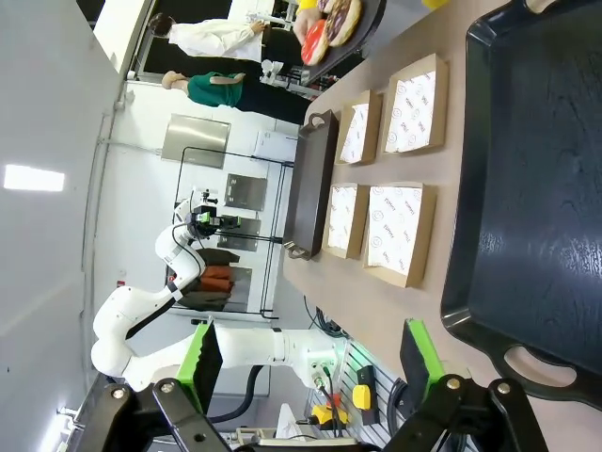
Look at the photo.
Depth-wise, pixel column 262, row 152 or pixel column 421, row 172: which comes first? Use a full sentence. In this photo, of pixel column 262, row 152 and pixel column 421, row 172, the one closer to the camera is pixel column 421, row 172.
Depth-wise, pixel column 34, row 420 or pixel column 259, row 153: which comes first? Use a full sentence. In this photo, of pixel column 34, row 420 and pixel column 259, row 153, the one closer to the camera is pixel column 34, row 420.
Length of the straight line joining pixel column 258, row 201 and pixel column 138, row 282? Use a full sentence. Pixel column 258, row 201 and pixel column 138, row 282 sit about 1.87 m from each other.
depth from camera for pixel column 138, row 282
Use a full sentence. In camera coordinates, pixel column 138, row 282 has a depth of 4.00 m.
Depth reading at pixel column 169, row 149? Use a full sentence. Pixel column 169, row 149 appears at a camera distance of 3.92 m.
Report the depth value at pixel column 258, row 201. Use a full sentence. The camera sees pixel column 258, row 201 at a depth of 4.35 m.
